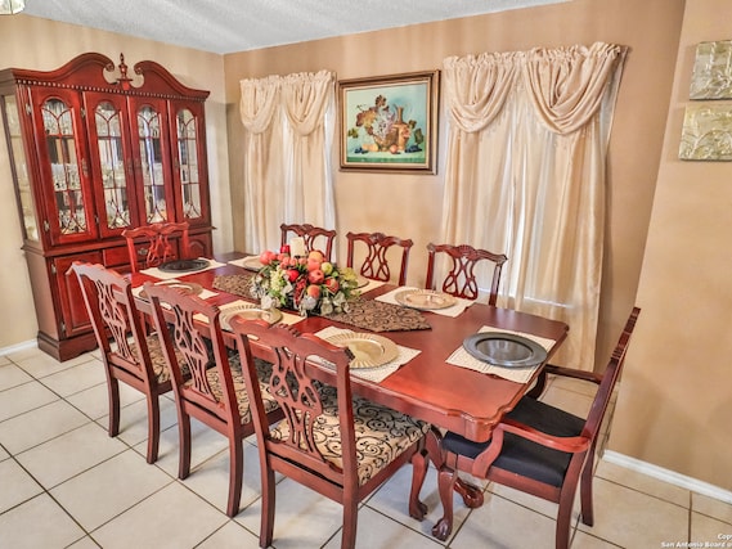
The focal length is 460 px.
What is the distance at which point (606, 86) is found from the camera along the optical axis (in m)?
2.63

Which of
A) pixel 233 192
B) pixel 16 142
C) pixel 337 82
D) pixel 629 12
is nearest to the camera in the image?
pixel 629 12

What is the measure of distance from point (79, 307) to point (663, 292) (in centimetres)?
357

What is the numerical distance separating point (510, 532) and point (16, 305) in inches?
140

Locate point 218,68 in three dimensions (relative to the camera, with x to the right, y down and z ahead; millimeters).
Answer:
(-1389, -1930, 4338)

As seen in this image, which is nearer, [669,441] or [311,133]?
[669,441]

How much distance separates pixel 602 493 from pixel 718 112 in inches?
65.8

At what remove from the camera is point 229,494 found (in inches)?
75.6

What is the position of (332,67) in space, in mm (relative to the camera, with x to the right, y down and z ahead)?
(-268, -1648, 3694)

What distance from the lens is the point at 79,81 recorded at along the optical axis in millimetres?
3063

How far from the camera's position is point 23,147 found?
2.95 m

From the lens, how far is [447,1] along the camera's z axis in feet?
9.20

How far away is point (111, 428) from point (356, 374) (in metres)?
1.63

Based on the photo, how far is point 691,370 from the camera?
6.75 feet

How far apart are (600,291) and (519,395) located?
1.69 meters

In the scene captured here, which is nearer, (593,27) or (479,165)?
(593,27)

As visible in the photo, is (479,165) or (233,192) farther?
(233,192)

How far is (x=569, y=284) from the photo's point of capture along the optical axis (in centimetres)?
298

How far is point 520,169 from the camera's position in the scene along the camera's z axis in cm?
301

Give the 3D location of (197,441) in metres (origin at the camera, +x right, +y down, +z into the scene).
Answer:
(-0.88, 0.88, 2.42)

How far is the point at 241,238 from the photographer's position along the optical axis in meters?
4.72

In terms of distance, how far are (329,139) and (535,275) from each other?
1.96 meters

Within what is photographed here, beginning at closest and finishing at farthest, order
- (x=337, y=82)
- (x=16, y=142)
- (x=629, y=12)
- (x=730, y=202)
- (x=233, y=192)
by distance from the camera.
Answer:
(x=730, y=202)
(x=629, y=12)
(x=16, y=142)
(x=337, y=82)
(x=233, y=192)
